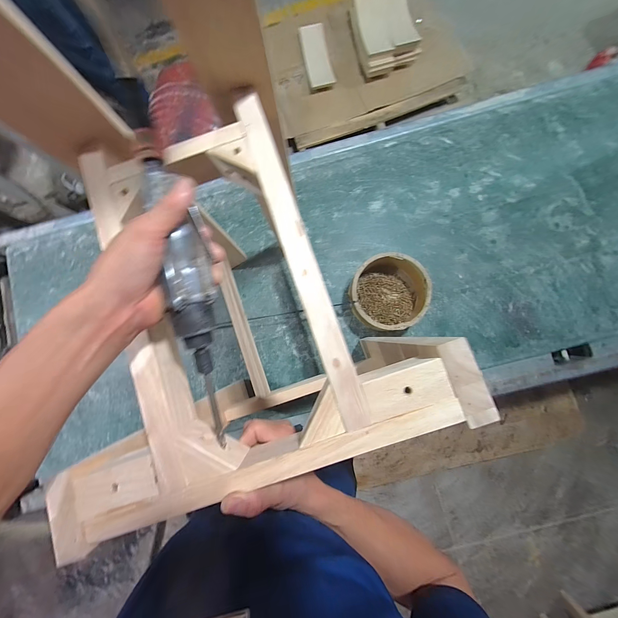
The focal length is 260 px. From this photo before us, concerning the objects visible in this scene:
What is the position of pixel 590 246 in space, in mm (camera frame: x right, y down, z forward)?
(816, -182, 765)

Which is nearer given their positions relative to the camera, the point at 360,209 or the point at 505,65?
the point at 360,209

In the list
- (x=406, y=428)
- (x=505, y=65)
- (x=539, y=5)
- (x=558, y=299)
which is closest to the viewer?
(x=406, y=428)

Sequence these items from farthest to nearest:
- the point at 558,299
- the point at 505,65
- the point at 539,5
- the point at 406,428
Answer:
the point at 505,65, the point at 539,5, the point at 558,299, the point at 406,428

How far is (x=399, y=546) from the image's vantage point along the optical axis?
33.6 cm

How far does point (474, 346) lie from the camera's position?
803mm

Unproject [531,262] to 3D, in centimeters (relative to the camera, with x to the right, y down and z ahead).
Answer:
(66.5, -13.8, 79.2)

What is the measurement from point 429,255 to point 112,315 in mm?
830

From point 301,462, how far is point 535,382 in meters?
0.844

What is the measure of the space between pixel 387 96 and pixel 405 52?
0.181m

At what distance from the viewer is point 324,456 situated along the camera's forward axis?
0.254 m

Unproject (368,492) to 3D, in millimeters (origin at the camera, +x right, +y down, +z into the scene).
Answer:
(307, 951, 1368)

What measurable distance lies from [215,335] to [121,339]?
24.17 inches

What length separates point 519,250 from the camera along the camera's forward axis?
31.54 inches

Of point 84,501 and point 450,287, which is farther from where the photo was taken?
point 450,287

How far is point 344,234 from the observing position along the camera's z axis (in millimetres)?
860

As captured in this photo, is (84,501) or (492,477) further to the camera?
(492,477)

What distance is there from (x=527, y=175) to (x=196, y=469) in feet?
3.574

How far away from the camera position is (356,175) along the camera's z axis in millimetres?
863

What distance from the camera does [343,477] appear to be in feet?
1.655

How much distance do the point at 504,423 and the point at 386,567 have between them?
1.318 metres

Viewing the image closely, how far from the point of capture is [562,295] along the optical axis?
2.575 ft

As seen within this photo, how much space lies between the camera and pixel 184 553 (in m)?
0.321
